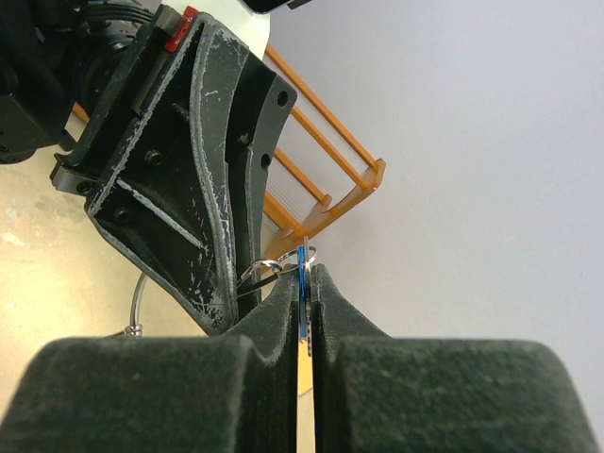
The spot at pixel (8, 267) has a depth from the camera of 43.2cm.
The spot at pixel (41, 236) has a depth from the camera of 47.6cm.
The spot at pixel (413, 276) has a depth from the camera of 68.2cm.
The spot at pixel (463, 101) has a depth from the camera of 60.8cm.
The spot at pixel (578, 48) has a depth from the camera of 52.5cm.
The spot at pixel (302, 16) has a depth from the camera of 75.4cm.
